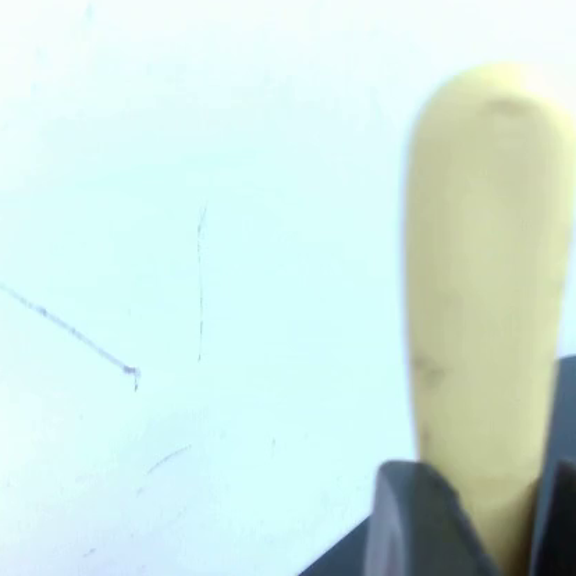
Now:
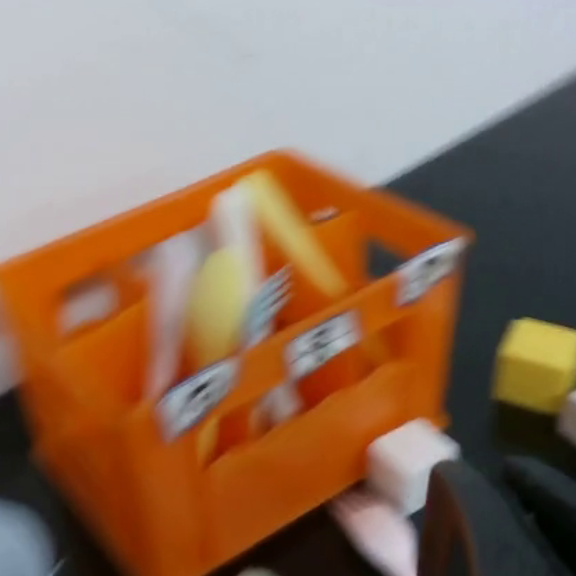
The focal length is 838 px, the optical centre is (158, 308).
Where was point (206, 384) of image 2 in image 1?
out of view
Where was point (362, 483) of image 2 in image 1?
out of view
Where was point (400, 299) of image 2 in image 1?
out of view
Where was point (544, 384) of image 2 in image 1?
out of view
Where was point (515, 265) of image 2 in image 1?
out of view
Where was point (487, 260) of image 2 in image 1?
out of view
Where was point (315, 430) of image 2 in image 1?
out of view
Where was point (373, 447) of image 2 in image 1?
out of view
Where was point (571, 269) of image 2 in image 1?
out of view
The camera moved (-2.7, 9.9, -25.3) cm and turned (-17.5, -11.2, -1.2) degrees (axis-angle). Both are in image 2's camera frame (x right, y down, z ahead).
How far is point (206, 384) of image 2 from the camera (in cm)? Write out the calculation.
Same point in image 1: out of view, so can't triangulate
Depth ≈ 36.5 cm
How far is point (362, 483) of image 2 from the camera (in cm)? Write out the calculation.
Same point in image 1: out of view, so can't triangulate
Depth ≈ 48.7 cm
